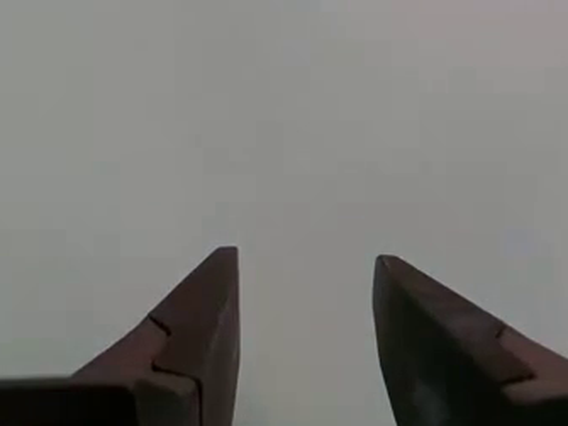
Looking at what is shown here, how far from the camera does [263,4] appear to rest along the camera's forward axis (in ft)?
0.725

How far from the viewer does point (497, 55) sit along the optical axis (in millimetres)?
249

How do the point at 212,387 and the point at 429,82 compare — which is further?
the point at 429,82

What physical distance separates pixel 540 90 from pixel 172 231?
0.587ft

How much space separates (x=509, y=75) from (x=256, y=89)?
0.120m

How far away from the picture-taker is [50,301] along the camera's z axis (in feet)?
0.481

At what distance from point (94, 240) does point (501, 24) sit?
0.212 m

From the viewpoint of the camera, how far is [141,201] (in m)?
0.168

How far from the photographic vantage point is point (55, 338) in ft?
0.470

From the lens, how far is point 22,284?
0.479 feet

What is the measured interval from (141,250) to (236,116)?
0.060m

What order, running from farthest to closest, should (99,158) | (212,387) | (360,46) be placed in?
1. (360,46)
2. (99,158)
3. (212,387)

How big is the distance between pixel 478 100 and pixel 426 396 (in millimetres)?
178

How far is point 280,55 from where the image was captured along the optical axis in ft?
0.693

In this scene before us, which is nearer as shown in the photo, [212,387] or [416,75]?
[212,387]

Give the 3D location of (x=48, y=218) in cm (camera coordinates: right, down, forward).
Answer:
(-6.8, 0.1, 15.6)

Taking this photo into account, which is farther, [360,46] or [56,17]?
[360,46]

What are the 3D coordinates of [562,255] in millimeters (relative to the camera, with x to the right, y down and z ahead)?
(106, 16, 215)

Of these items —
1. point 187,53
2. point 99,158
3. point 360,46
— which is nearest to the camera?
point 99,158

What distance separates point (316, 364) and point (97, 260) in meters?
0.070

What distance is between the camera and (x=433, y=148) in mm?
214

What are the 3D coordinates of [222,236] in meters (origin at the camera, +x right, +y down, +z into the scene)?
(-0.019, 0.007, 0.172)

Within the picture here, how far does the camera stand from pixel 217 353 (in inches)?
2.75
